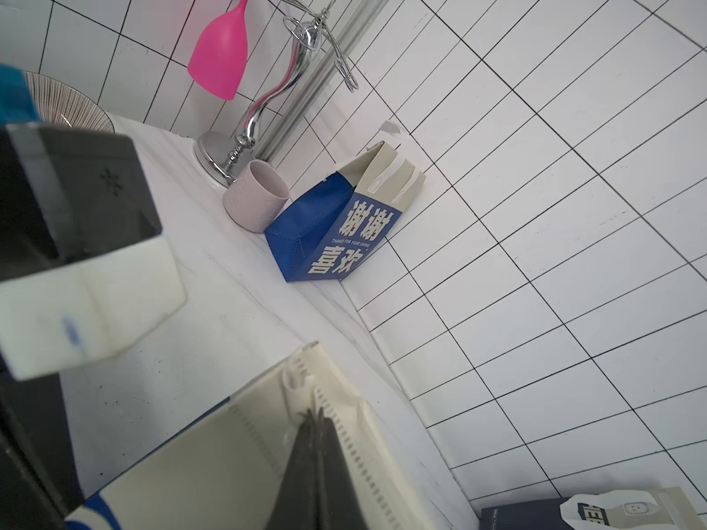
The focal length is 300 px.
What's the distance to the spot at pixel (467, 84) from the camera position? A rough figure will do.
about 23 inches
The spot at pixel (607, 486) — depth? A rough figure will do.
about 21 inches
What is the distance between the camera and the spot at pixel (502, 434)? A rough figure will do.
about 23 inches
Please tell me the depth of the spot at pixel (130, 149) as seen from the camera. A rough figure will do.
about 3 inches
